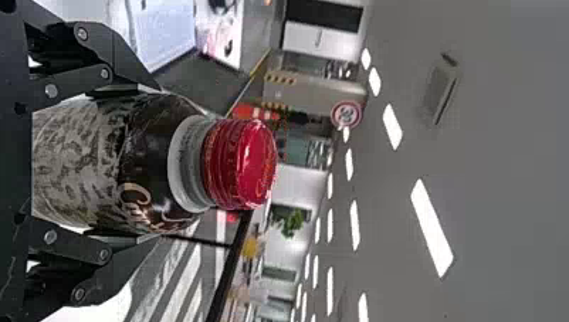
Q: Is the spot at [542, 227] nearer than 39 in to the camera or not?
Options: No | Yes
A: No
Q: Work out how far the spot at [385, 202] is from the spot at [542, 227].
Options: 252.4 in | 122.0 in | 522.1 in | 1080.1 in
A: 122.0 in
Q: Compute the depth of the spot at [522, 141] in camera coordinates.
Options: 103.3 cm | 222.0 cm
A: 222.0 cm
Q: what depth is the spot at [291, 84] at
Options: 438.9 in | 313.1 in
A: 313.1 in
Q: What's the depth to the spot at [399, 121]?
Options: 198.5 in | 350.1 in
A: 198.5 in
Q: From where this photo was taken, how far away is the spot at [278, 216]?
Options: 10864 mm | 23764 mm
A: 10864 mm
